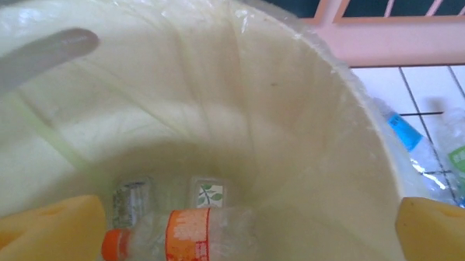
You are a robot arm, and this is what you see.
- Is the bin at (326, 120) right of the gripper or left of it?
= right
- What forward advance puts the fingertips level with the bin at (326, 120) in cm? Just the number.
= 9.1
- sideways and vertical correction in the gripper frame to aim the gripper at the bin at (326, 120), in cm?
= 4.6 to the right, 2.1 down
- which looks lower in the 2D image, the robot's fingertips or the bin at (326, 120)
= the robot's fingertips
